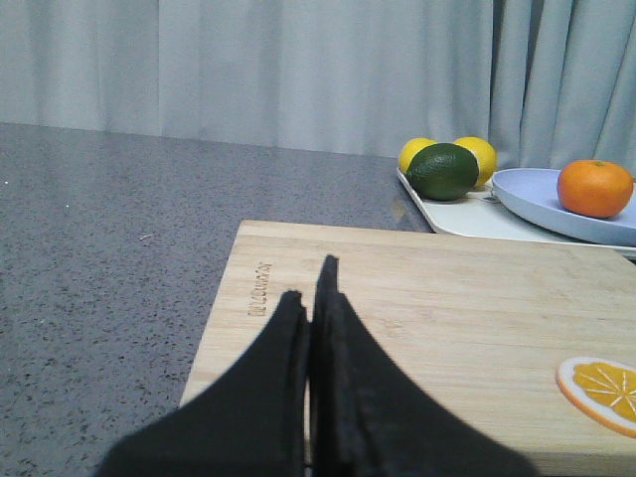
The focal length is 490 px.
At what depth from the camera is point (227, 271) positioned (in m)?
0.324

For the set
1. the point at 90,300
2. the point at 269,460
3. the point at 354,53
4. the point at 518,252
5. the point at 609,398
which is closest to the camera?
the point at 269,460

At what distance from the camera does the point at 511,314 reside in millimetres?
307

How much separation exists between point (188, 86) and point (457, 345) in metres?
0.607

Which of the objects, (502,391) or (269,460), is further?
(502,391)

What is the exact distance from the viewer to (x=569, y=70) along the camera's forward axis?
762mm

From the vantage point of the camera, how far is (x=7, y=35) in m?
0.708

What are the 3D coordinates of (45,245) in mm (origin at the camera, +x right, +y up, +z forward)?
(-209, -23, 376)

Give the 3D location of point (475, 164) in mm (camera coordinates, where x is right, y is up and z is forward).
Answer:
(180, 60, 560)

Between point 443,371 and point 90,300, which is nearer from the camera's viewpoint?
point 443,371

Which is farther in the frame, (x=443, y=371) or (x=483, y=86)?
(x=483, y=86)

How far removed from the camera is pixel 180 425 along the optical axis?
63mm

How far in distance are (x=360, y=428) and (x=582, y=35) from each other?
32.88 inches

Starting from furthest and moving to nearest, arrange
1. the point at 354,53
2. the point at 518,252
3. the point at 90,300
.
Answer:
1. the point at 354,53
2. the point at 518,252
3. the point at 90,300

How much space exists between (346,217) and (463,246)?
0.133 meters

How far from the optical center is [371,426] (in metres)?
0.065

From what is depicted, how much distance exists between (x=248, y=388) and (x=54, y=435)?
0.178 metres

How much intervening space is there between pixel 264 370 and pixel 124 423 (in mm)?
168

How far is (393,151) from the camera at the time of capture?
0.797 m

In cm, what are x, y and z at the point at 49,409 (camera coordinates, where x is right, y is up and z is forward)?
(-12.0, -8.6, 21.9)

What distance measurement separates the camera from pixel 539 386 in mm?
242

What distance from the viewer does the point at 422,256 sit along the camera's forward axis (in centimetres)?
38.1

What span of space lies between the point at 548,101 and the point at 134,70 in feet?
2.090
